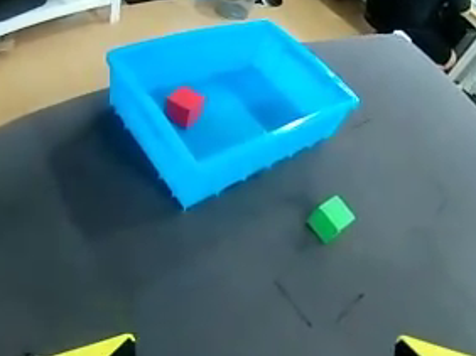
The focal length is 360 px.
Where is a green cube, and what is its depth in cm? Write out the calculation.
Pixel: (333, 216)
Edges: (314, 232), (347, 206)
Size in the image = sqrt((347 - 314)^2 + (232 - 206)^2) = 42 px
Actual size: about 4.1 cm
Depth = focal length * actual size / size in the image = 360 * 4.1 / 42 = 35.1 cm
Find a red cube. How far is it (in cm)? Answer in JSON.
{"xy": [186, 102], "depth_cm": 34.3}
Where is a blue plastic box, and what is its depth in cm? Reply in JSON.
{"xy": [275, 102], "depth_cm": 43.4}
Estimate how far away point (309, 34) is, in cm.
198.5
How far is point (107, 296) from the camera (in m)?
0.26
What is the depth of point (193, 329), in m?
0.27
